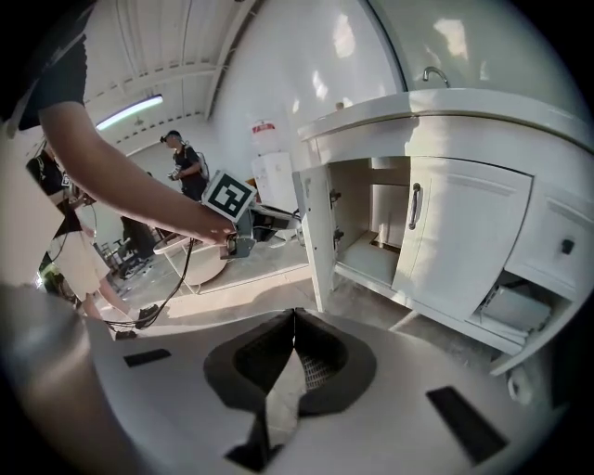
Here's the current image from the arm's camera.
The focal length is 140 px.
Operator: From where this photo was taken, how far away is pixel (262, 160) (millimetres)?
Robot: 1143 mm.
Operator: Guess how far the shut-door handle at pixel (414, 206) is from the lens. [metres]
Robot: 0.293 m.
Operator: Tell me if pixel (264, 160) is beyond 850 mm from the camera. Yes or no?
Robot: Yes.
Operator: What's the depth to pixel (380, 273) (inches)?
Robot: 21.6 in.
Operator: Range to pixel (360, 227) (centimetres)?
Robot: 78.7 cm.
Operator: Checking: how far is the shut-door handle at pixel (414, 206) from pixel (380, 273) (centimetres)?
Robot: 35.0 cm.
